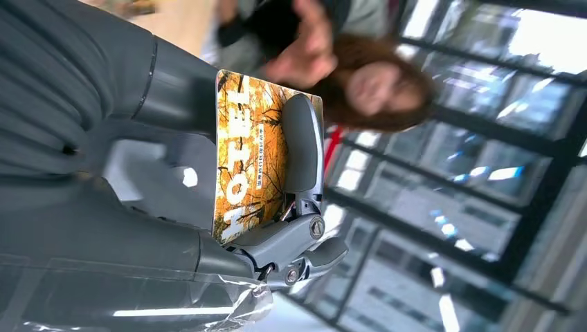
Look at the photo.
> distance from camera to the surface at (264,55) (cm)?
90.6
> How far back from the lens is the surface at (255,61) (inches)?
35.7
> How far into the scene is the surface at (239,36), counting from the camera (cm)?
85.8
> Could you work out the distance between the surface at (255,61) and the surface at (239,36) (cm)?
8.5
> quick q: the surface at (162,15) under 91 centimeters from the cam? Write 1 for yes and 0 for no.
1
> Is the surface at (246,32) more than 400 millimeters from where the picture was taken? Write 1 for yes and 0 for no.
1
